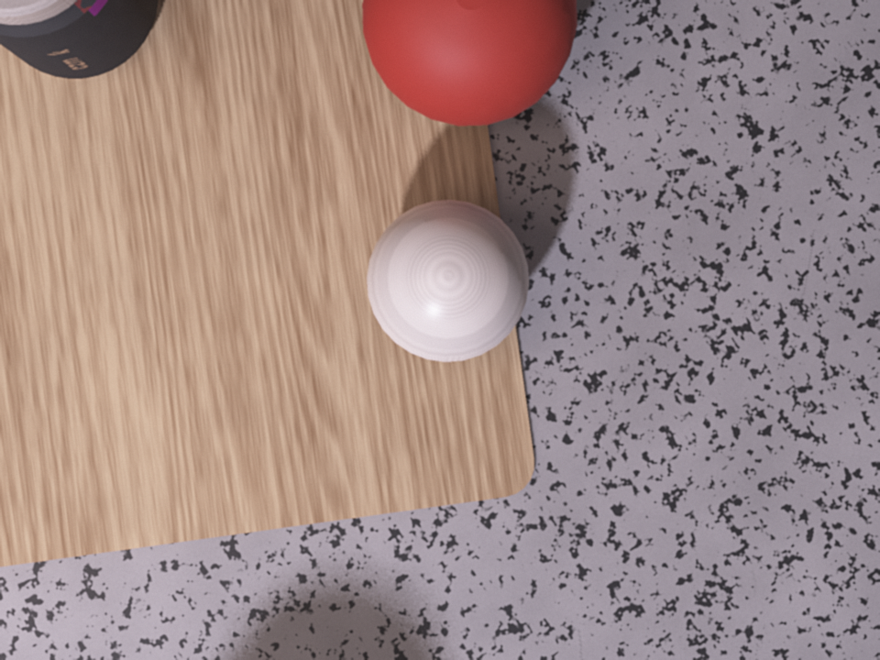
(1) Report the depth value at point (473, 38).
Solution: 50.4 cm
(2) Using depth, how far is point (115, 17) from the ball near (447, 280)?
Solution: 14.4 cm
(3) From the camera, how far is point (440, 265)?
Solution: 51.2 cm
